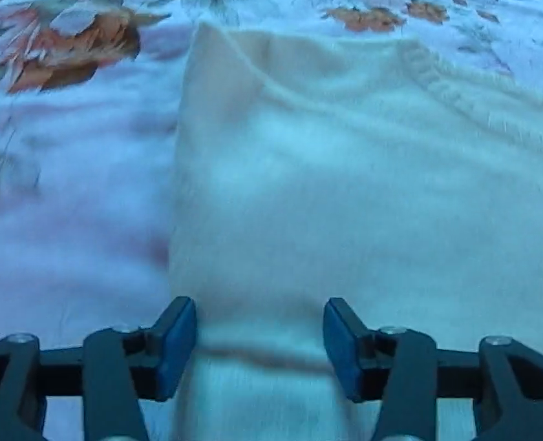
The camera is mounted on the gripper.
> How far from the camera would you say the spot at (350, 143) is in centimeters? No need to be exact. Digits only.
22
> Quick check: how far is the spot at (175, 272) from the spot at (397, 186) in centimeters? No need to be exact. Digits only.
10
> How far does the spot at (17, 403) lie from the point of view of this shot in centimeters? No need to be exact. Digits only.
7
